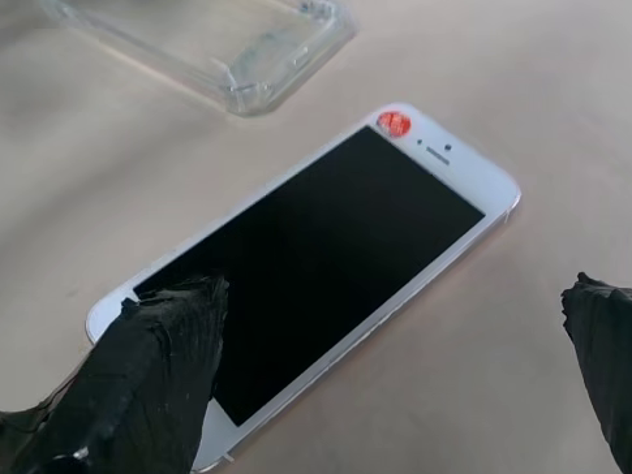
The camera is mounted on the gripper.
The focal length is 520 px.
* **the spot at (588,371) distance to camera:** 89 millimetres
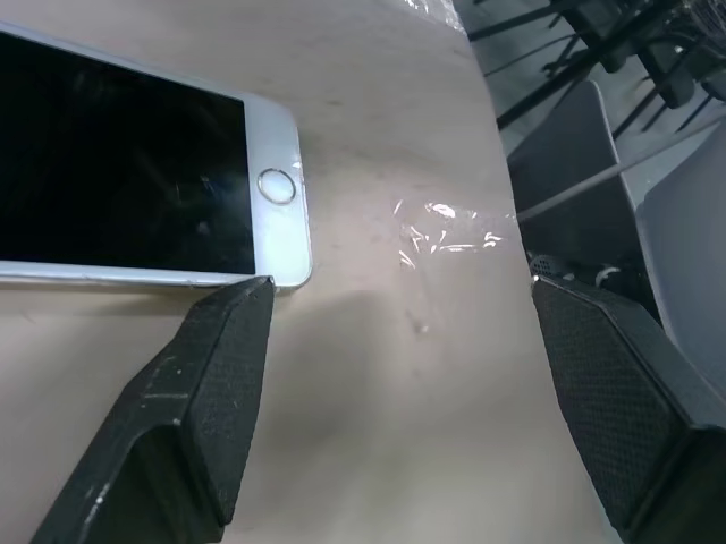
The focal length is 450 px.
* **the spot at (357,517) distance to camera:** 100 millimetres
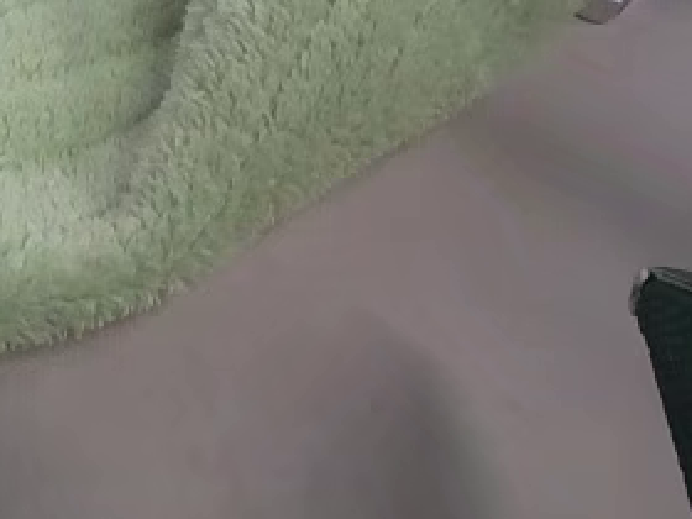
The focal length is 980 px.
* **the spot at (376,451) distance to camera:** 121 millimetres
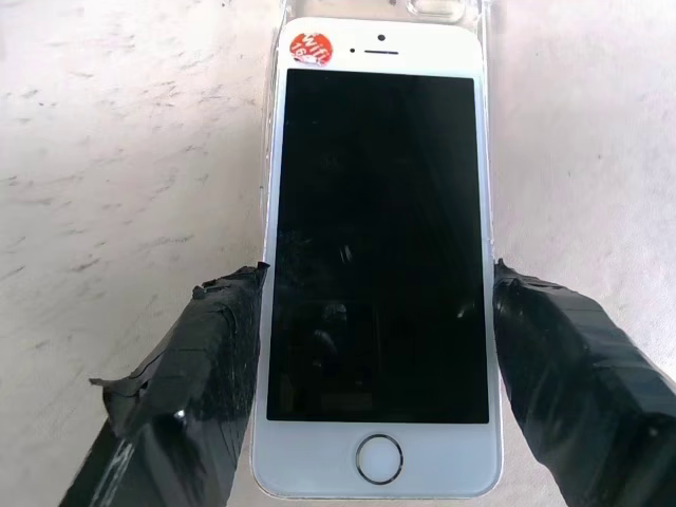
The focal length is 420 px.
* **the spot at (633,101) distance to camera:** 117 millimetres
